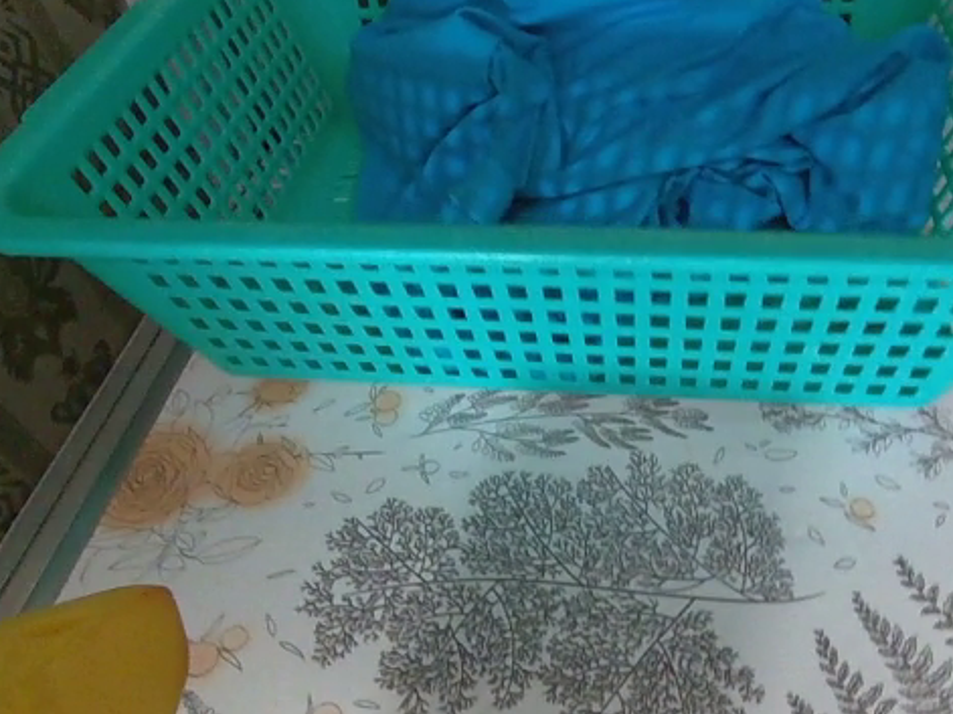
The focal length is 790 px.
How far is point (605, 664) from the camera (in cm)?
23.3
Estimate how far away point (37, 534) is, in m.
0.281
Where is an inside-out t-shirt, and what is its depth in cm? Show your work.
Location: (634, 67)
Endpoints: (362, 32), (946, 42)
Apparent size = √((946 − 362)² + (42 − 32)²) = 584 px
Actual size ≈ 23.9 cm
Distance = focal length × actual size ÷ apparent size = 790 × 23.9 ÷ 584 = 32.3 cm
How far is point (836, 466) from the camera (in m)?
0.272
